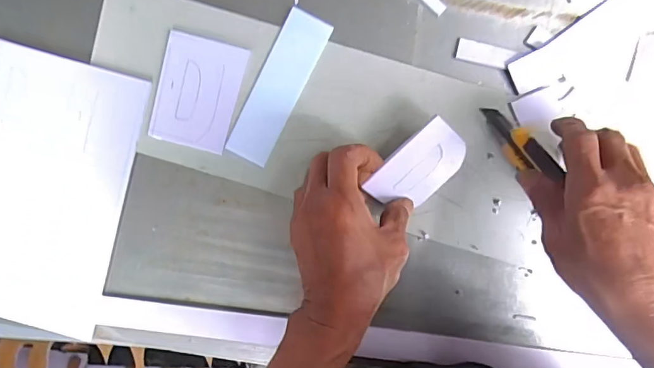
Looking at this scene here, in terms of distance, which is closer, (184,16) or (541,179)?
(541,179)

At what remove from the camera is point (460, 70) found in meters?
0.39

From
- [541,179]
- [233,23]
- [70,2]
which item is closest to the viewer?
[541,179]

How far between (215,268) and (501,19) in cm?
32.8

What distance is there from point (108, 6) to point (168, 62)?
7.1 cm

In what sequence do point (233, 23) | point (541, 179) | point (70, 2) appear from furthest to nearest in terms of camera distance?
point (70, 2) → point (233, 23) → point (541, 179)

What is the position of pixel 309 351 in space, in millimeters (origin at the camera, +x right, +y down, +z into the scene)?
(-13, 115, 313)

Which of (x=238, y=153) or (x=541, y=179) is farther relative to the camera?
(x=238, y=153)

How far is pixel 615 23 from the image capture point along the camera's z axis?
38.9 cm

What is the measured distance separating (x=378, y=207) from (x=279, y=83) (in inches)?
5.31

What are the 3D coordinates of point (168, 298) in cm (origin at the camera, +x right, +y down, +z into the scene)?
(-14.7, 10.6, 41.7)

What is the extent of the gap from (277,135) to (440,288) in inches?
7.95

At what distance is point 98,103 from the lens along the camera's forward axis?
394mm

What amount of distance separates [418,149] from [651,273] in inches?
6.79

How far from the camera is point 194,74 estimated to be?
1.276 feet

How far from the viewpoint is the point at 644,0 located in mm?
388

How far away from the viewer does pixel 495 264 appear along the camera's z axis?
416mm

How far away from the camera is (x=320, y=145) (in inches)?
15.74

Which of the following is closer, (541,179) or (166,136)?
(541,179)

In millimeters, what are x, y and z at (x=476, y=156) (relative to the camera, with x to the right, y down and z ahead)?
(129, -24, 399)

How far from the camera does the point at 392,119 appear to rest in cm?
39.6

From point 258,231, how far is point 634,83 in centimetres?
34.3

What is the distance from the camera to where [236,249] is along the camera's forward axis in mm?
406
